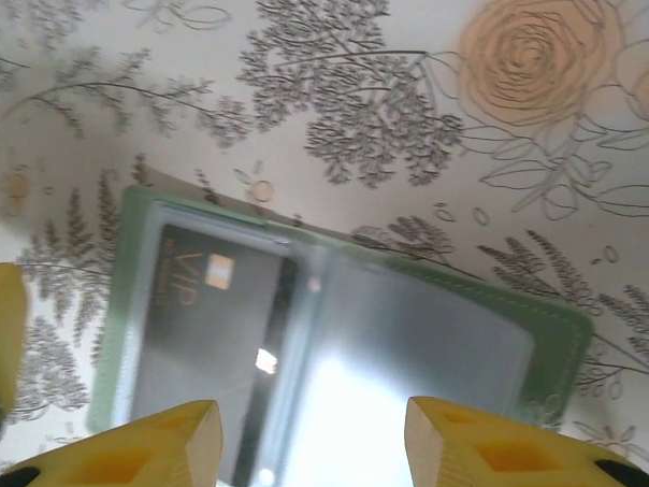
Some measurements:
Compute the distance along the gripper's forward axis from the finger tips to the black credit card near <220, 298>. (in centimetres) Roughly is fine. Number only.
6
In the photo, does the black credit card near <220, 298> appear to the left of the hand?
yes
